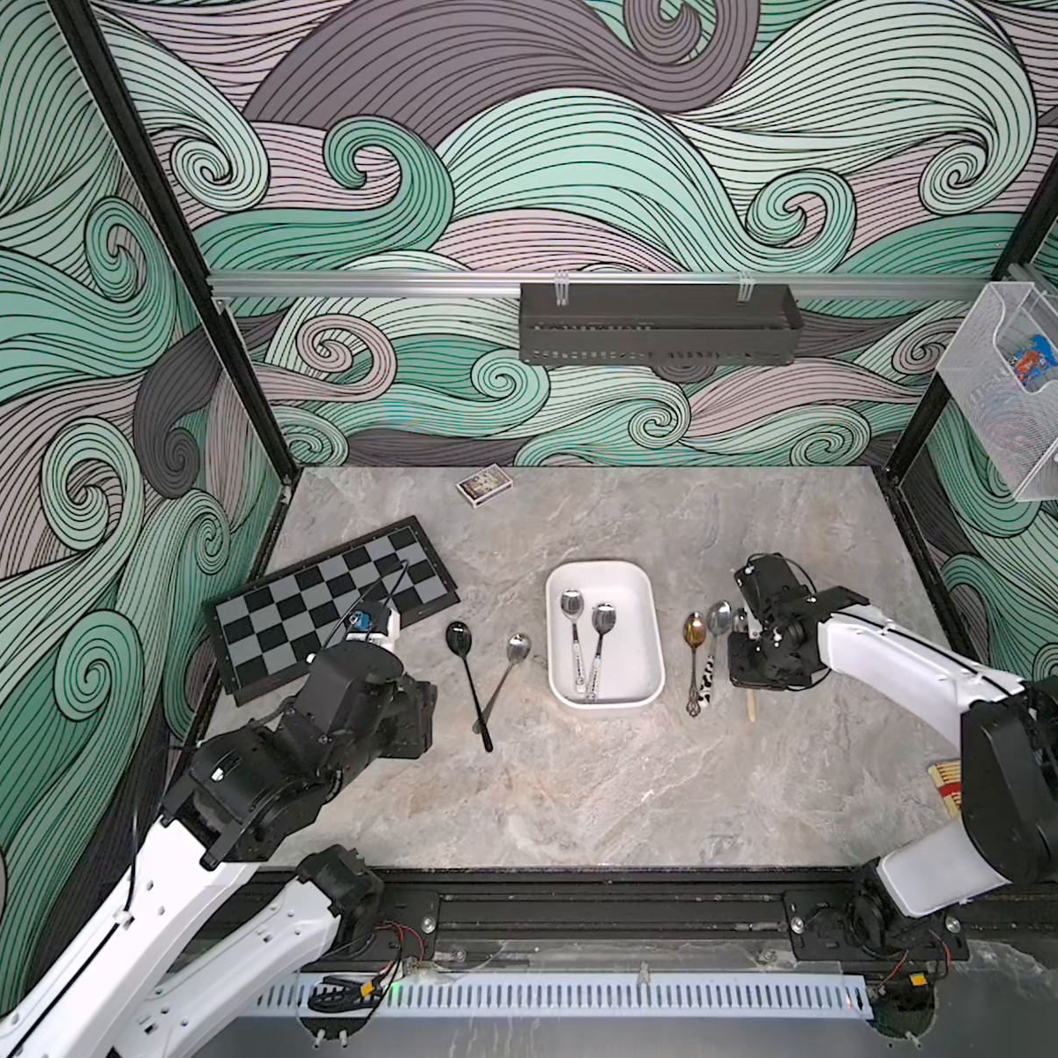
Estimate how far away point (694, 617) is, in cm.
100.0
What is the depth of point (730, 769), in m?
0.87
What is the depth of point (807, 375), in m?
1.12
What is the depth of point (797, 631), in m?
0.66
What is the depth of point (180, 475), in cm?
94.4
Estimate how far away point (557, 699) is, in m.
0.87
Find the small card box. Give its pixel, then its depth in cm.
(481, 486), 119.1 cm
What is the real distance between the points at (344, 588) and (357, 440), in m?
0.34
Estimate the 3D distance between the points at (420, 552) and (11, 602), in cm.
52.7
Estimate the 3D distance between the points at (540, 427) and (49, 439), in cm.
72.5
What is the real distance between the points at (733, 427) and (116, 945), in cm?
110.4
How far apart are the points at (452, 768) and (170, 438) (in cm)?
61.6
